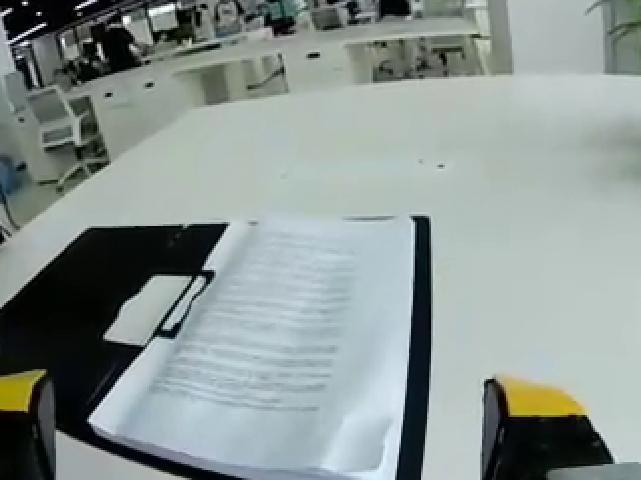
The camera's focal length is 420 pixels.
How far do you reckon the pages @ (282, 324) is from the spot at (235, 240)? 15.5cm
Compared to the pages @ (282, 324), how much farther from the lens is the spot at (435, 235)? 9.1cm
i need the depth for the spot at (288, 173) 62.9cm
